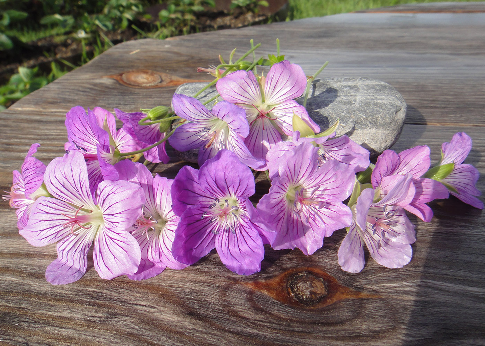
(1) How wide does the veined petal at column 240, row 248 measure? I need it in cm. Round it.
Solution: about 2 cm
(2) How wide does the purple flower at column 85, row 222 measure? I need it in cm. Round it.
Solution: about 4 cm
(3) What's the overall length of the flower petal at column 193, row 236? I need it in cm. Round it.
Solution: about 2 cm
(4) Find the depth of the flower petal at column 193, row 236. I need it in cm. Round it.
Solution: about 14 cm
(5) The length of the gray stone at column 348, row 106 is what? I need it in cm. Round it.
Solution: about 9 cm
(6) Which is the more faraway one, the purple flower at column 85, row 222 or the gray stone at column 348, row 106?
Solution: the gray stone
